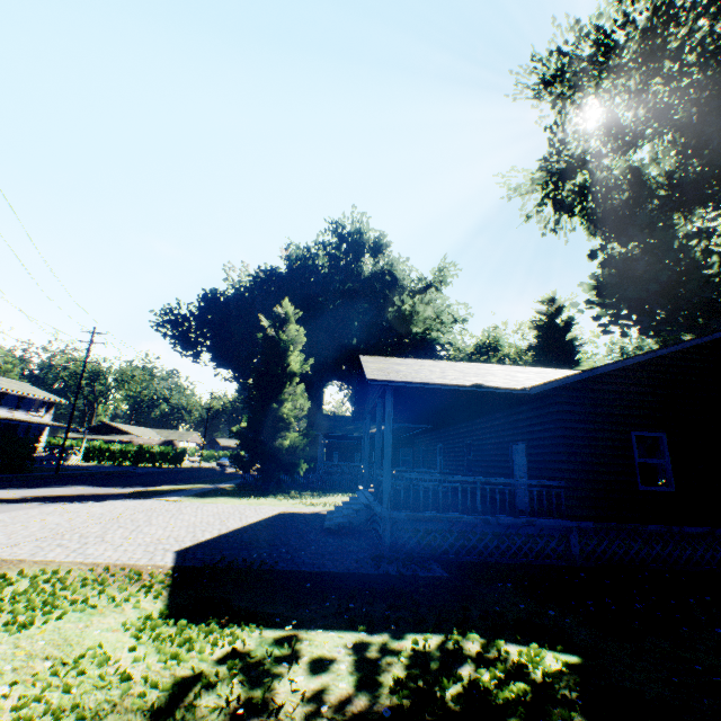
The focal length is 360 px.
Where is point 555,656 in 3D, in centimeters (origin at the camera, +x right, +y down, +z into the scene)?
(254, 384, 468)

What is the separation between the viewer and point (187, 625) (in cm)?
504

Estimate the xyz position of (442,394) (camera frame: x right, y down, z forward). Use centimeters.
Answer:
(260, 110, 1149)

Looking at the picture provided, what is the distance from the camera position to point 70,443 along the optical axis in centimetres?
5322

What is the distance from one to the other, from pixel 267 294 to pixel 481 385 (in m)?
38.4

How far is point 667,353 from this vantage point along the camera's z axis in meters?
10.6

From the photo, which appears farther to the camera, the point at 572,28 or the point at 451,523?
the point at 572,28

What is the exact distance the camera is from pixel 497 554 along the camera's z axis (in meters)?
9.38

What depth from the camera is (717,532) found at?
31.7ft

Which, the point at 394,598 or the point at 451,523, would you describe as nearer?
the point at 394,598

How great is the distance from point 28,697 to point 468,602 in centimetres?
606

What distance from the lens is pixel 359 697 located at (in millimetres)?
3713

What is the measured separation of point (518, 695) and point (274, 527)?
976cm

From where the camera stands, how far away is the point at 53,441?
174 feet

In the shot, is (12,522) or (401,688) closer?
(401,688)

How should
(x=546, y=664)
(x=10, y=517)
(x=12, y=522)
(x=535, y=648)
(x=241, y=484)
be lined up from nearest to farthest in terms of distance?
(x=546, y=664) < (x=535, y=648) < (x=12, y=522) < (x=10, y=517) < (x=241, y=484)

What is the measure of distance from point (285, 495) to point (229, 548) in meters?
13.9

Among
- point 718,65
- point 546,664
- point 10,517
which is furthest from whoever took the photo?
point 718,65

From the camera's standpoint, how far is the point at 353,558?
8.91 meters

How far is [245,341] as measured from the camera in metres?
49.6

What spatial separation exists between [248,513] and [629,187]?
76.7 ft

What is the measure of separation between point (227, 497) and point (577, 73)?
28885 millimetres

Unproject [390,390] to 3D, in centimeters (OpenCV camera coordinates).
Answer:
(85, 85, 1027)
